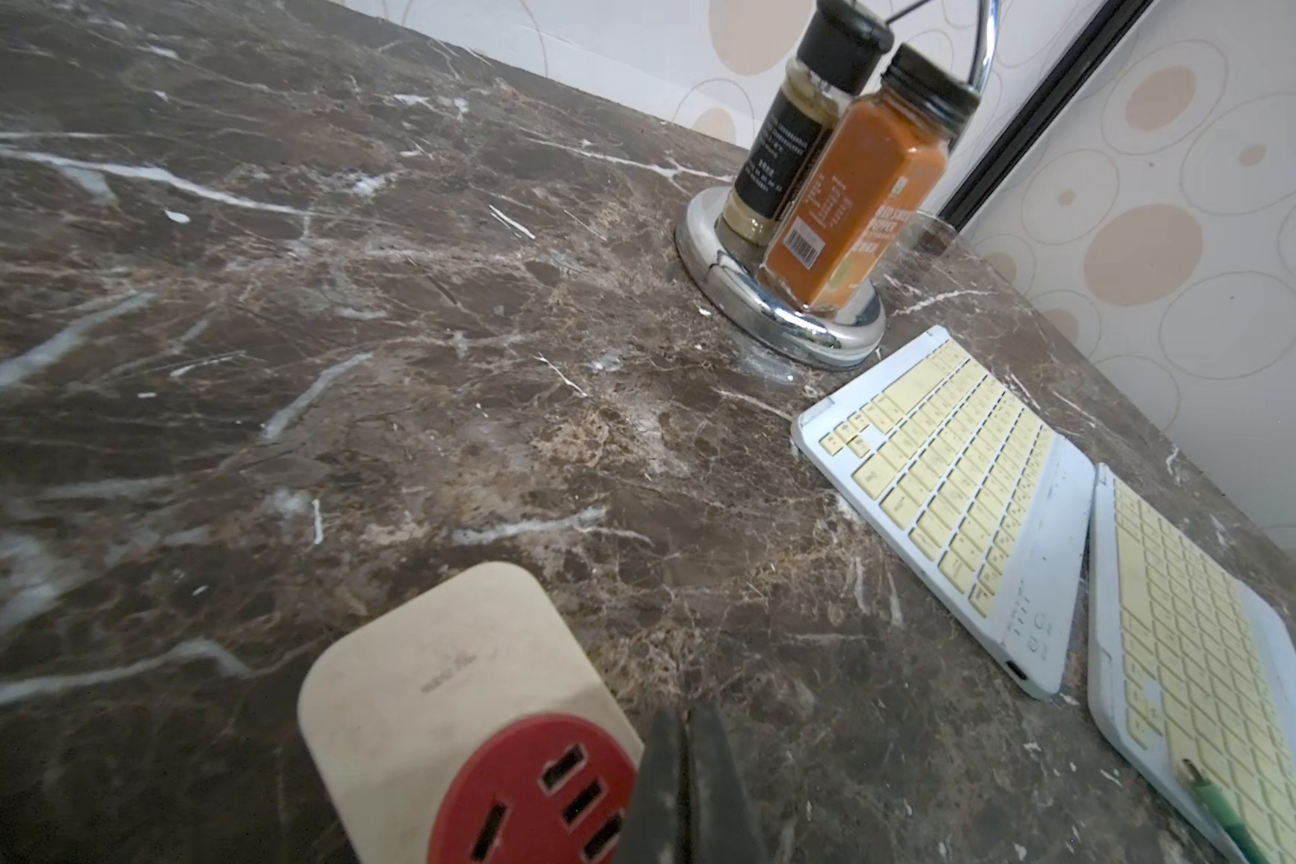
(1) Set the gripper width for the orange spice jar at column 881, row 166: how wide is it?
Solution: roughly 2.0 in
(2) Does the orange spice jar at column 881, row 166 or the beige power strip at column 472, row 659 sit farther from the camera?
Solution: the orange spice jar
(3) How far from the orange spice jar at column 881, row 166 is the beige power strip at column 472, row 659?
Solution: roughly 9.3 in
